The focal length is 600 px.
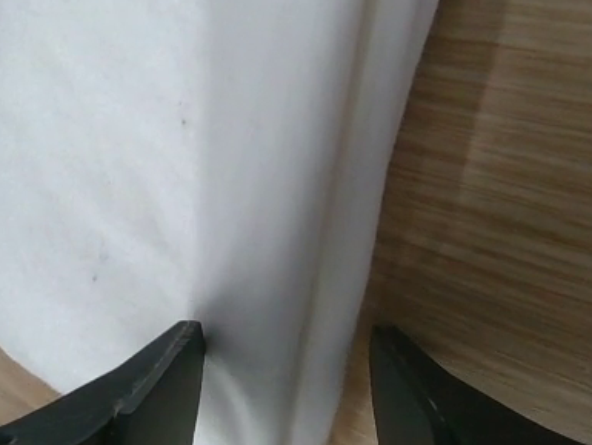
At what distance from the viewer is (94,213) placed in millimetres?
181

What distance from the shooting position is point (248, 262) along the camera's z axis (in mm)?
142

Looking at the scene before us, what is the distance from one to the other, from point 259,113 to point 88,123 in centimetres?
6.5

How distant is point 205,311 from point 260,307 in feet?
0.06

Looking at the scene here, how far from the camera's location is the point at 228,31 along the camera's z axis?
0.439ft

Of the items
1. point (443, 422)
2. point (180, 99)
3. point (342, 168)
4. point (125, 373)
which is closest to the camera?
point (443, 422)

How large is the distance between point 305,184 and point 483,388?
0.208ft

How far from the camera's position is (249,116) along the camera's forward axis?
0.440ft

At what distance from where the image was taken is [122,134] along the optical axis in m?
0.17

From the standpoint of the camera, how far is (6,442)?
7.0 cm

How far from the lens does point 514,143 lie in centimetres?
11.8

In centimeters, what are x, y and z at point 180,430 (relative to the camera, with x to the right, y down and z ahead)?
(-2.3, 4.2, 11.9)

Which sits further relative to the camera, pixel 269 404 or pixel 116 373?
pixel 269 404

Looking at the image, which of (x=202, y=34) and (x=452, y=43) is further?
(x=202, y=34)

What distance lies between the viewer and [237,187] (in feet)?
0.46

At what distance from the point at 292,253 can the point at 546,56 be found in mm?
63

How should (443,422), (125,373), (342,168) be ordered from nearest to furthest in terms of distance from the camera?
(443,422), (125,373), (342,168)

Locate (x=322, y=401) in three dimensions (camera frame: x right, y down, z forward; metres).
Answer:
(0.007, 0.046, 0.151)

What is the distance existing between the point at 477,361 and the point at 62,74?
13.6 cm

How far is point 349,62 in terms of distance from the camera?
0.381 feet

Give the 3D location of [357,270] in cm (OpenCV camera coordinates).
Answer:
(1.4, 1.1, 13.7)

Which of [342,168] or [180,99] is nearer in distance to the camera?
[342,168]
